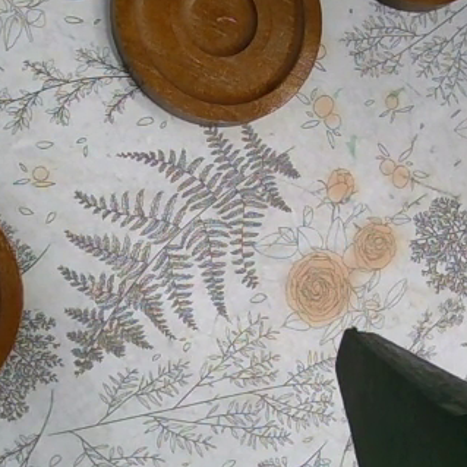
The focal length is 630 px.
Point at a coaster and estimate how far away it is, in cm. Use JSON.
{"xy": [217, 19], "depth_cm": 32.0}
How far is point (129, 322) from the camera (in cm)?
31.8
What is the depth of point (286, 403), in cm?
34.3
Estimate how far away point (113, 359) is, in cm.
31.7
